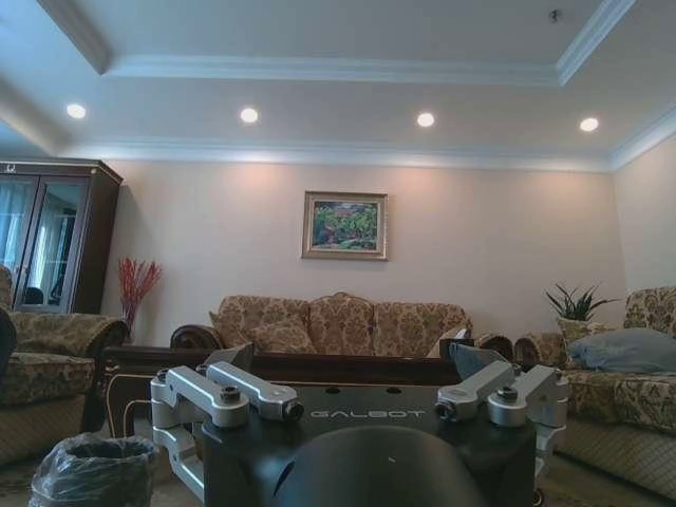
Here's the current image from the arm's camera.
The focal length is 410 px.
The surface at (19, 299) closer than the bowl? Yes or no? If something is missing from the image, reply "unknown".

unknown

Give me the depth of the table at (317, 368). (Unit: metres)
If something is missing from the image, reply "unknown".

It's about 1.56 m away.

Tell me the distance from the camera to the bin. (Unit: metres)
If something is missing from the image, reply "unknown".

Somewhere near 0.92 m.

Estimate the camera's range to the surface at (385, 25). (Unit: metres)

2.72 m.

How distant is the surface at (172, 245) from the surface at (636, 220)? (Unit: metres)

It comes to 4.20 m.

